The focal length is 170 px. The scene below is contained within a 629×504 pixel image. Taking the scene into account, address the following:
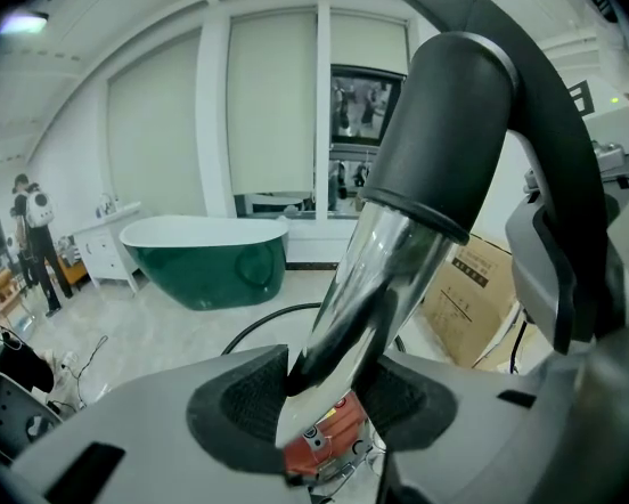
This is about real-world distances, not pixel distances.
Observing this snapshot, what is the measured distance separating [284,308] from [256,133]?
144.7 centimetres

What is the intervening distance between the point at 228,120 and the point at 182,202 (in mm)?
888

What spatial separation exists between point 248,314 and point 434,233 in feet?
4.129

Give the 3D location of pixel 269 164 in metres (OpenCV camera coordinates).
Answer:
(-0.397, -0.768, 1.411)

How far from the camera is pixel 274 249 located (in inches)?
43.27

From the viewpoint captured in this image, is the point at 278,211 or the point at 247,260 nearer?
the point at 247,260

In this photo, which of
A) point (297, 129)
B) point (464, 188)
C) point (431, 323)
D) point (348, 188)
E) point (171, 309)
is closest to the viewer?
point (464, 188)

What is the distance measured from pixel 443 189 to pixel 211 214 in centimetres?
171.9

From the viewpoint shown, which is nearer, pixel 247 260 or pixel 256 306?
pixel 247 260

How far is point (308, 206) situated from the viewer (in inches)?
69.83

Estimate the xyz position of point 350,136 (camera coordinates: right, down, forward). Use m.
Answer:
(0.314, -1.046, 1.376)

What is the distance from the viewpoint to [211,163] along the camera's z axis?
1.247 meters

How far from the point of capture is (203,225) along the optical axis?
1305mm

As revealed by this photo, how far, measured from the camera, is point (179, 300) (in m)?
1.037

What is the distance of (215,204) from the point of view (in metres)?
1.396

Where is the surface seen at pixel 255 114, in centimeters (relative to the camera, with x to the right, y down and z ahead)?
(-50.3, -116.9, 121.5)

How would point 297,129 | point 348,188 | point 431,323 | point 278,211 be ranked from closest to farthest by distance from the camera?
point 431,323
point 297,129
point 348,188
point 278,211

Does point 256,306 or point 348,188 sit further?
point 348,188

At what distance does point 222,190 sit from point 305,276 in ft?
3.455

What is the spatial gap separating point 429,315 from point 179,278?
5.467ft

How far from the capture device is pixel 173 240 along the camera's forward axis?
1161 millimetres

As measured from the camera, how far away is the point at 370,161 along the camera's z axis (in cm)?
147.1

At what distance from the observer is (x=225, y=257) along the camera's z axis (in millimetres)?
944
